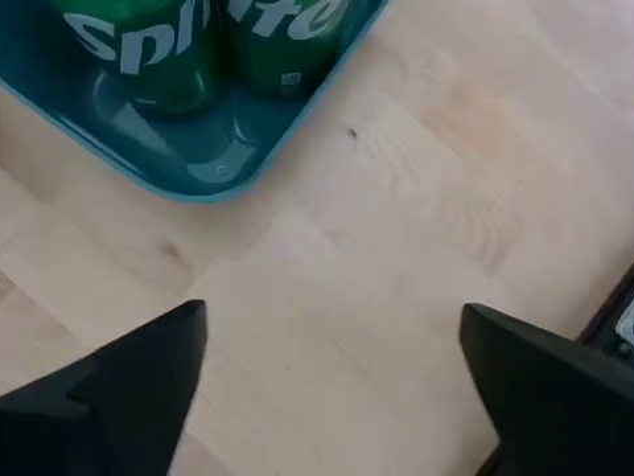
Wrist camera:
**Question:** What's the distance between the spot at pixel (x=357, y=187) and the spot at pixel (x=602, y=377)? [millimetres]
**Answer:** 206 mm

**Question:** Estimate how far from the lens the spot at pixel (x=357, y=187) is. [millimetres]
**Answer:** 267 mm

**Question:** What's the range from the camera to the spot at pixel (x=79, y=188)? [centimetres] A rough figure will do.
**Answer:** 25 cm

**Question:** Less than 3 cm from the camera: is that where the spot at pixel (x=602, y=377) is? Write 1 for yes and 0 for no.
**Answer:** 0

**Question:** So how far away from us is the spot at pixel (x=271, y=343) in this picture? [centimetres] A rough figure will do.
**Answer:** 25 cm

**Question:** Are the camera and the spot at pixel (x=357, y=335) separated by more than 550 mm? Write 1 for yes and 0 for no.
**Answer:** 0

